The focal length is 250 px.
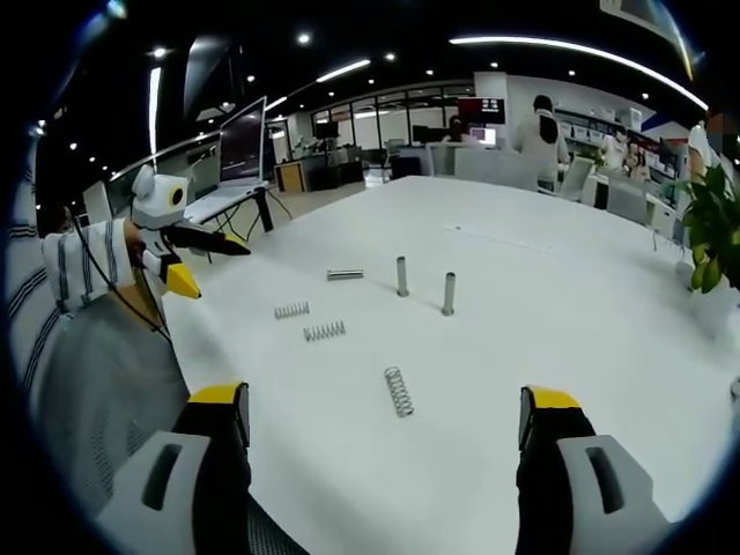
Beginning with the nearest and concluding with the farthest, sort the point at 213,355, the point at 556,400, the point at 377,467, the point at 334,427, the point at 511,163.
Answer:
the point at 556,400 < the point at 377,467 < the point at 334,427 < the point at 213,355 < the point at 511,163

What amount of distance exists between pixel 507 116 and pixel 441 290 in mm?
3342

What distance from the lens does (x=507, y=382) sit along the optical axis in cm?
21.2

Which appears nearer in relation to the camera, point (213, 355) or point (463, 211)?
point (213, 355)

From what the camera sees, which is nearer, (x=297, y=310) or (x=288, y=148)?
(x=297, y=310)

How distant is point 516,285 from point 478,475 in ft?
0.946

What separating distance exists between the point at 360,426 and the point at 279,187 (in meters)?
5.556

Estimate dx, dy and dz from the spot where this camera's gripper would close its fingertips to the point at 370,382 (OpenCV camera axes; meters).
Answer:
(-0.014, 0.040, 0.110)

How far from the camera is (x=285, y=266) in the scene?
46.7 centimetres

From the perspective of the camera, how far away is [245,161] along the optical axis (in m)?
0.552

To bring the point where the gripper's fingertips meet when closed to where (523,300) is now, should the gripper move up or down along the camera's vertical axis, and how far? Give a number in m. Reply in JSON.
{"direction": "up", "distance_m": 0.035}

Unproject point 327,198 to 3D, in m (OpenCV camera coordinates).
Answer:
(-0.903, -1.450, 4.004)

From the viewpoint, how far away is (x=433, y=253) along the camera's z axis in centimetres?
45.0

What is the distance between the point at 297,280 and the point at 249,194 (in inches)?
11.80

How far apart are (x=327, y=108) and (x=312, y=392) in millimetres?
6728

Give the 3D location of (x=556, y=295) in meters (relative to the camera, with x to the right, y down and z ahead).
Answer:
(0.276, 0.021, 0.310)

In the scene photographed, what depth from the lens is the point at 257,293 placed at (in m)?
0.396

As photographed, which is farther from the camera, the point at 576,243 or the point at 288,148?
the point at 288,148

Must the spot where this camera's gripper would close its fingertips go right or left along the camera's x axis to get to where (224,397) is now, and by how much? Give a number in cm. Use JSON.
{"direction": "left", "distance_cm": 6.9}

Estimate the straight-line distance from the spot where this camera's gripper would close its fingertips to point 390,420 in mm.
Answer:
97

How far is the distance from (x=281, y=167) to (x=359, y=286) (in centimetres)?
523.2

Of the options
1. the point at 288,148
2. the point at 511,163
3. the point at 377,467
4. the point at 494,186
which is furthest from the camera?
the point at 288,148

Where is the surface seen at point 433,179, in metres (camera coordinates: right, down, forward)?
(0.252, -0.486, 1.075)

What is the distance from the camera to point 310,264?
46.2 cm

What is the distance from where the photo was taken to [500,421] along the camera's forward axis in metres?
0.178

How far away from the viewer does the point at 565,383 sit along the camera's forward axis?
19.0 cm

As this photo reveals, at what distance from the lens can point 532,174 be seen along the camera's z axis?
100.2 centimetres
